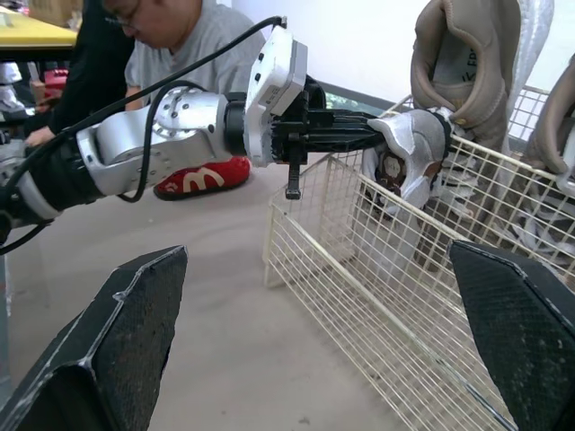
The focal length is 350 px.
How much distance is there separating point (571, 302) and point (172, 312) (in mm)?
88

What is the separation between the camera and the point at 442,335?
334 millimetres

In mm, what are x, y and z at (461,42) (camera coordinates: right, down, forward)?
(145, -147, 288)

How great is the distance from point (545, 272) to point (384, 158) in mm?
241

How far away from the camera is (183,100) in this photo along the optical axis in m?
0.294

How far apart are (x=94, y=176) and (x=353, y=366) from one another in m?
0.271

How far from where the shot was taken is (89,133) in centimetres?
28.8

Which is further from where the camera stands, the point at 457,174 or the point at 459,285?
the point at 457,174

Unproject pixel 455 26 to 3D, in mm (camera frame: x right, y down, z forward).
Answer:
(130, -149, 267)

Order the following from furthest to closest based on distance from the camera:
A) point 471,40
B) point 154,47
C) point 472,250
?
point 154,47
point 471,40
point 472,250

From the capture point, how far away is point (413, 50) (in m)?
0.316

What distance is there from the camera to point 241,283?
1.232ft

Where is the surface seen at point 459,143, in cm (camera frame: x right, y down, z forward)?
(14.7, -6.5, 29.7)

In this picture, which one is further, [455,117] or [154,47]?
[154,47]

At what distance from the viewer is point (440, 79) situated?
31.0cm

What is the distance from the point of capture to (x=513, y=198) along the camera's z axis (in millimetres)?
275

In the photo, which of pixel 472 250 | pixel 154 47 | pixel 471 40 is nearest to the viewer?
pixel 472 250

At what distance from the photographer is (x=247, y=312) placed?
0.344 meters

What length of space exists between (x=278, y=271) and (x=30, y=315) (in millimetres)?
232

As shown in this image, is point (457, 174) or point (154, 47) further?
point (154, 47)

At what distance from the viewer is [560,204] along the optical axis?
24.4 cm

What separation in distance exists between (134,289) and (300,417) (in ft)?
0.785

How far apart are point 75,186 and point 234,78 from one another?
669 millimetres
